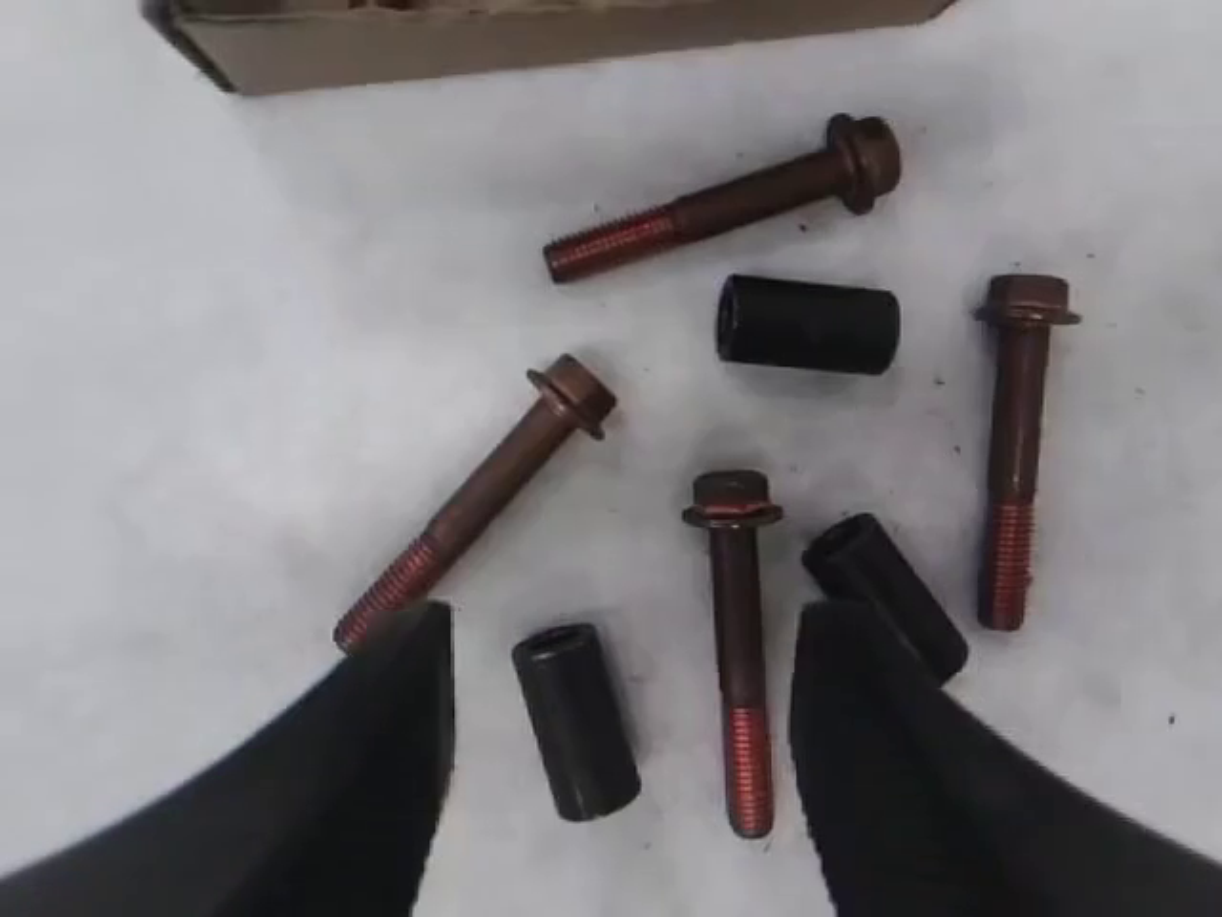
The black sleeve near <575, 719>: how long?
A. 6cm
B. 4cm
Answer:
B.
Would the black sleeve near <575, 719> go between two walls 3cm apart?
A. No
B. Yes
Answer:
B.
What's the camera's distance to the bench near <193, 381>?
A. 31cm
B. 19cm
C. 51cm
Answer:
B.
